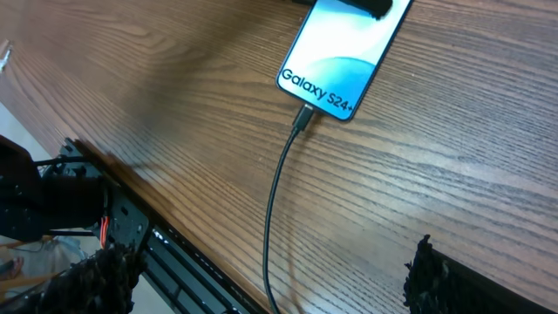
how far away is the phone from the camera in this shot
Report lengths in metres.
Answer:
0.262
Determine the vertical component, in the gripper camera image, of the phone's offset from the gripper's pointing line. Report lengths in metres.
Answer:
up 0.054
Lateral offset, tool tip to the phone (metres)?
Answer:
right 0.058
